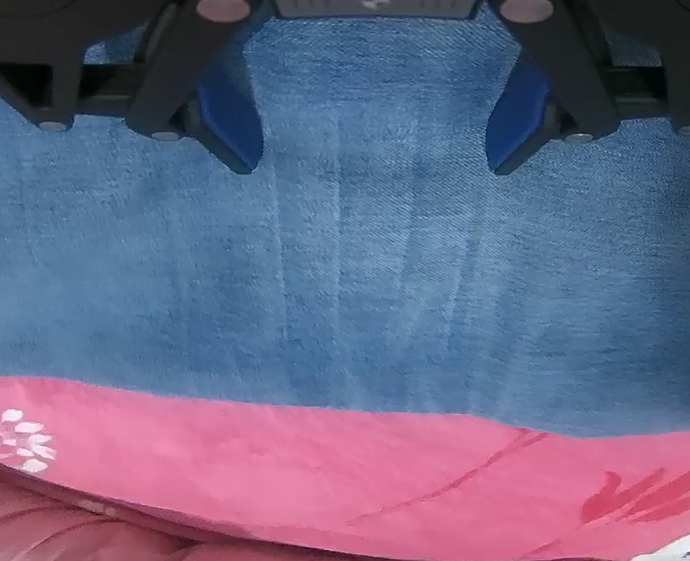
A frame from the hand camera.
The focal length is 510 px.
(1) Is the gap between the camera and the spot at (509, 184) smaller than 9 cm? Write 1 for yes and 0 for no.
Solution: 0
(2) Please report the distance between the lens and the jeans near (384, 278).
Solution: 16.8 cm
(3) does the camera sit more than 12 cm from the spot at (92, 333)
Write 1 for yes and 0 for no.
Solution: 1
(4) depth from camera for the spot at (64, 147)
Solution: 14.4 cm
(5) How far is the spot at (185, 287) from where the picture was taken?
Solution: 17.5 cm
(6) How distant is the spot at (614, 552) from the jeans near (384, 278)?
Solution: 36.1 cm
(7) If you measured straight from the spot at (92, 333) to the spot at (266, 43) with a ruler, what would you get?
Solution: 13.5 cm
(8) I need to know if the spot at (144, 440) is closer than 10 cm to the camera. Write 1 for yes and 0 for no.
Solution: 0
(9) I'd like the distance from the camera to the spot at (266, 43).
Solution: 12.5 cm
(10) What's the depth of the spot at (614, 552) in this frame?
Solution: 35.0 cm
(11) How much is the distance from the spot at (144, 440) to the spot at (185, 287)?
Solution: 13.0 cm
